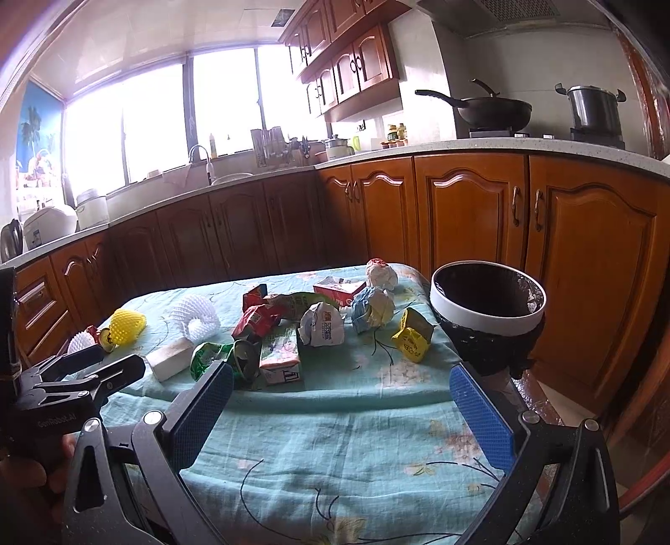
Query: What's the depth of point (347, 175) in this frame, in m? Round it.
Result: ~1.25 m.
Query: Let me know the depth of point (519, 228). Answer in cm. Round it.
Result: ~58 cm.
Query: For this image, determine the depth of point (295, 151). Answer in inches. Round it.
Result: ~68 in.
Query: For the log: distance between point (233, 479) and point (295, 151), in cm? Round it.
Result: ~197 cm.
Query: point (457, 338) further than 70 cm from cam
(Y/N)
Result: N.
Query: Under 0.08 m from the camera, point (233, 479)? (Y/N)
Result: N.
